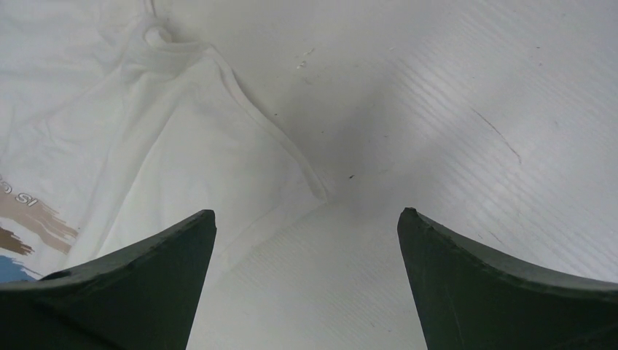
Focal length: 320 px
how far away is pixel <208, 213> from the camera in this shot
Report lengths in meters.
Around 0.137 m.
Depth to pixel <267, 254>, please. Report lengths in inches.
Roughly 10.1 in.
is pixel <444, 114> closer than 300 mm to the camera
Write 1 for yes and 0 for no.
1
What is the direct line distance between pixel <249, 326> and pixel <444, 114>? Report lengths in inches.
9.2 in
